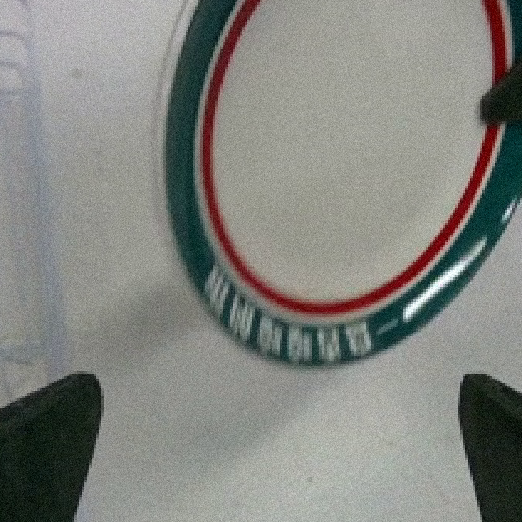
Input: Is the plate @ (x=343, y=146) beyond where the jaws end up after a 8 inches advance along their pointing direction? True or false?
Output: False
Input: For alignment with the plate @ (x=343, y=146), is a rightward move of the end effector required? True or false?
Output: True
